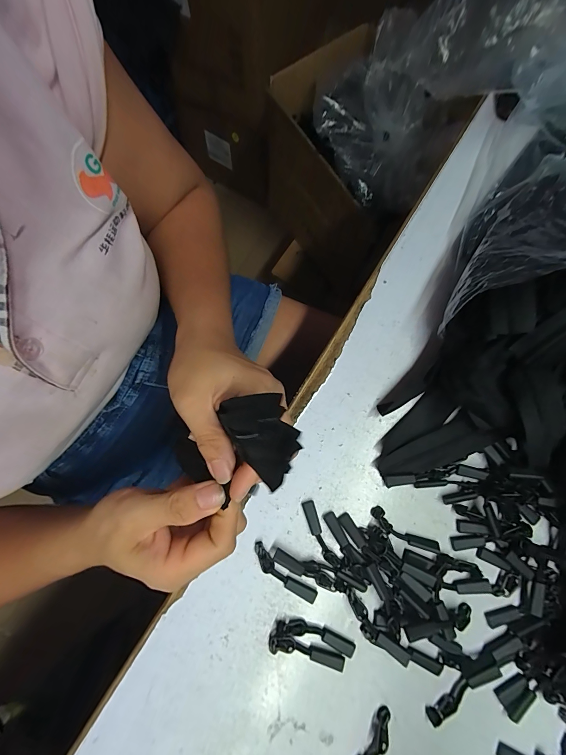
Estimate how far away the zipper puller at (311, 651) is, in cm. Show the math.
Edge pixels: (268, 640), (345, 661)
Real size ≈ 5.6 cm
Apparent size = sqrt((345 - 268)^2 + (661 - 640)^2) = 80 px
Focal length ≈ 310 px
Distance from the camera = focal length * real size / apparent size = 310 * 5.6 / 80 = 21.7 cm
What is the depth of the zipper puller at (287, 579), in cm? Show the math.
Edge pixels: (254, 549), (314, 602)
Real size ≈ 5.9 cm
Apparent size = sqrt((314 - 254)^2 + (602 - 549)^2) = 80 px
Distance from the camera = focal length * real size / apparent size = 310 * 5.9 / 80 = 22.9 cm
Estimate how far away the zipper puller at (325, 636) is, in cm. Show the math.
Edge pixels: (274, 623), (355, 646)
Real size ≈ 6.0 cm
Apparent size = sqrt((355 - 274)^2 + (646 - 623)^2) = 84 px
Distance from the camera = focal length * real size / apparent size = 310 * 6.0 / 84 = 22.1 cm
